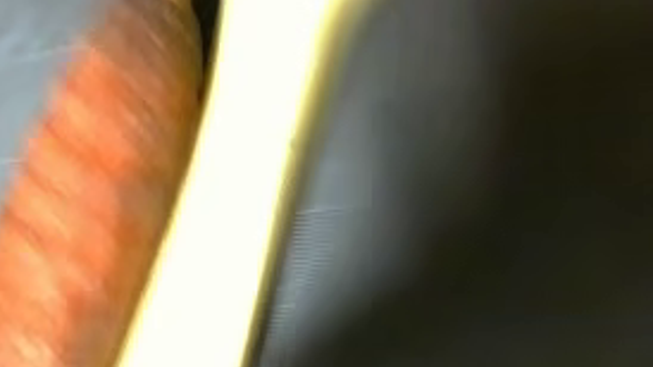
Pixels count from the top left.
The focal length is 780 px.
### Depth to the spot at <625, 184>, please.
a: 141 millimeters b: 89 millimeters
b

### What's the depth to the spot at <532, 244>?
a: 143 millimeters b: 92 millimeters c: 59 millimeters
b

### I want to know how far the spot at <163, 322> is from the camera.
a: 160 millimeters b: 60 millimeters c: 98 millimeters d: 37 millimeters
c

### How far is the spot at <175, 29> from where the picture was taken?
a: 179 millimeters b: 38 millimeters c: 18 millimeters d: 82 millimeters
d

### From where this photo was taken, how far away is the spot at <184, 334>?
a: 266 millimeters b: 438 millimeters c: 98 millimeters d: 162 millimeters
c

